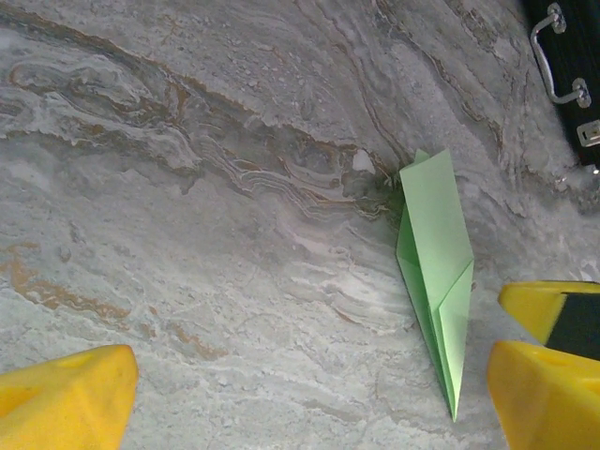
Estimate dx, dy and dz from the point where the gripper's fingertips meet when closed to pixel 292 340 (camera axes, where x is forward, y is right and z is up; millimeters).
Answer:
(126, -9, -34)

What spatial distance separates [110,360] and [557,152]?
1.750 ft

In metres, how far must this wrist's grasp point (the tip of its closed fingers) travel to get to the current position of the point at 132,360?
0.046

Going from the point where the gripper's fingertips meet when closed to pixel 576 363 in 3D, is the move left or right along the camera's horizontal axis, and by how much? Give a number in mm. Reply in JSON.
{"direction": "right", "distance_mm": 55}

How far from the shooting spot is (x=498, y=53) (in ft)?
1.363

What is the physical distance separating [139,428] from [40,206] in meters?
0.111

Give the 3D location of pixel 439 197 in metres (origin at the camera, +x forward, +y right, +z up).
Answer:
(0.287, 0.105, 0.022)

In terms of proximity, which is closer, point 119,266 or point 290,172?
point 119,266

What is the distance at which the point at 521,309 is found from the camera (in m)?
0.243

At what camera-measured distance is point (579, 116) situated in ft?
1.487

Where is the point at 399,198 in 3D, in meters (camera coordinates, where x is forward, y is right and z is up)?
(0.288, 0.075, 0.021)

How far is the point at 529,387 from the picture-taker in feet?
0.252

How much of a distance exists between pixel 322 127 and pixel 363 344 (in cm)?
15.1

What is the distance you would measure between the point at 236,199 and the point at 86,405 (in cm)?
15.0

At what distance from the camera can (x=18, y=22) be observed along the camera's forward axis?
170 millimetres

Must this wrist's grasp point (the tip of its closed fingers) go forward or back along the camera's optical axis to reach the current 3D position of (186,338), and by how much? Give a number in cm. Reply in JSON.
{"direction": "forward", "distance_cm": 9.4}

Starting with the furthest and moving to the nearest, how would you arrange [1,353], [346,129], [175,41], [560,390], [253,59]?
[346,129]
[253,59]
[175,41]
[1,353]
[560,390]

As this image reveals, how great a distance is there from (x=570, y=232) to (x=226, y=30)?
445mm

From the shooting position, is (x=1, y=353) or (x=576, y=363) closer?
(x=576, y=363)

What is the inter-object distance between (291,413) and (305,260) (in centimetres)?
9.0

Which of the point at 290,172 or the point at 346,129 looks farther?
the point at 346,129

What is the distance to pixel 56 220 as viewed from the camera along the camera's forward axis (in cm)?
16.6

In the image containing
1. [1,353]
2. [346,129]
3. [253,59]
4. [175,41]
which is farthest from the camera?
[346,129]

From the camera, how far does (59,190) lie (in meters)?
0.168

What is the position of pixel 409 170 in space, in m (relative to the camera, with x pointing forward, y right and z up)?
(0.257, 0.073, 0.039)

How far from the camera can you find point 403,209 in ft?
0.945

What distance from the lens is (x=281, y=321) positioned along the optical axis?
218 millimetres
